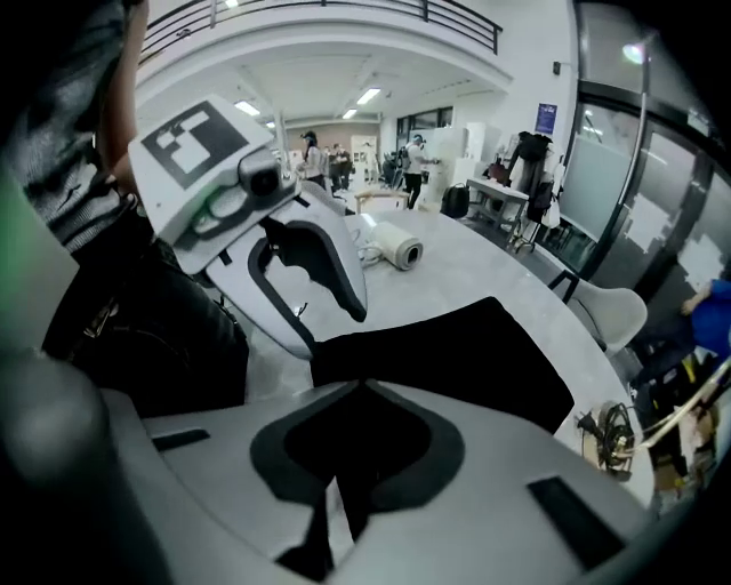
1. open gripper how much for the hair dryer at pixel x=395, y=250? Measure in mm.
Approx. 72 mm
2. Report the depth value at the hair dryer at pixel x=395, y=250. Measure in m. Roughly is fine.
Approx. 0.34 m
